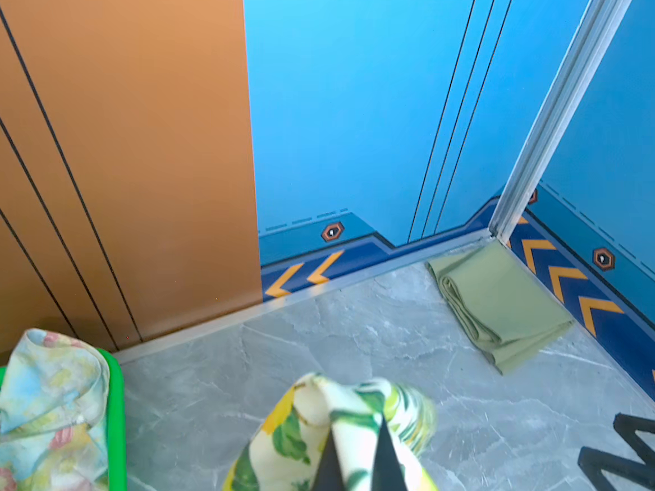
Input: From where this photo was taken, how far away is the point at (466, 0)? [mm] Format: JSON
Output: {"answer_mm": 478}
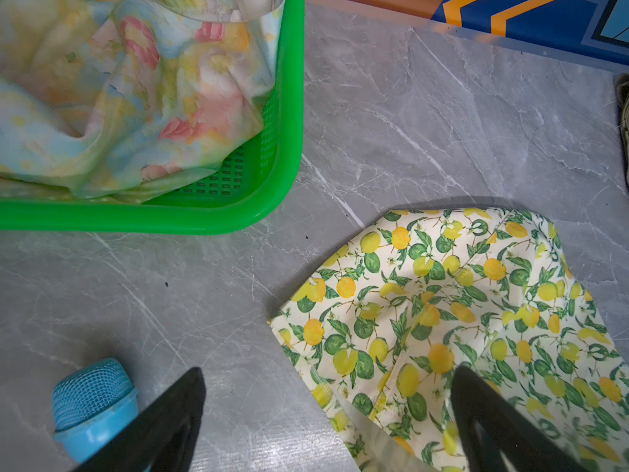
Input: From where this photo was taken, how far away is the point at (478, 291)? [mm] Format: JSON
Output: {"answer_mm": 275}
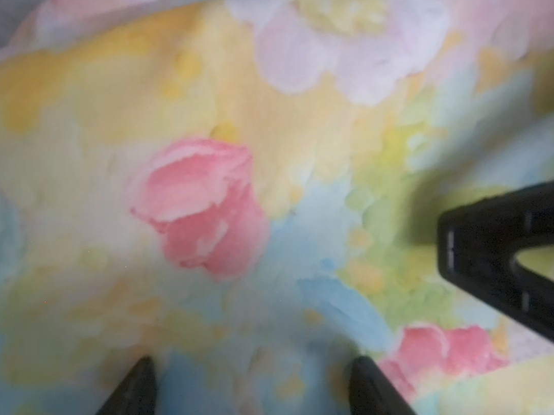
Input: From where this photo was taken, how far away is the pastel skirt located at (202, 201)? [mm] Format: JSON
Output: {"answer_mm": 86}
